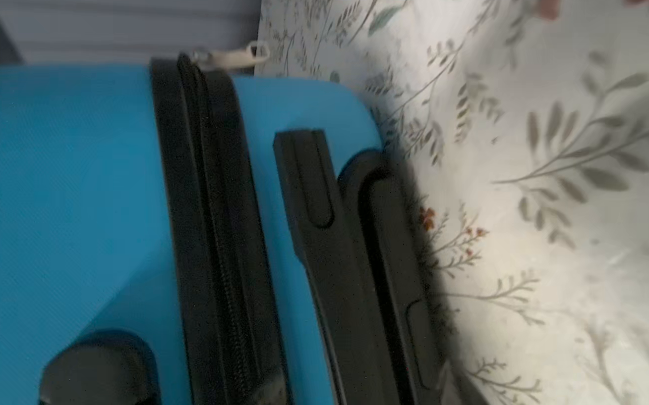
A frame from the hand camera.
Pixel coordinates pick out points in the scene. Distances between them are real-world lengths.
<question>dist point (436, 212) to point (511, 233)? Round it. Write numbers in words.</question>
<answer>two inches</answer>
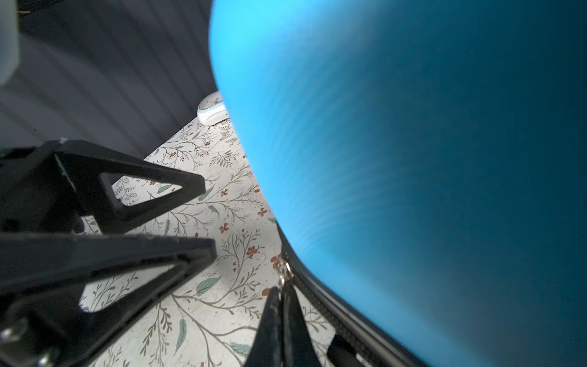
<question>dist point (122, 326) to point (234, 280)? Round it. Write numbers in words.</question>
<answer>five inches</answer>
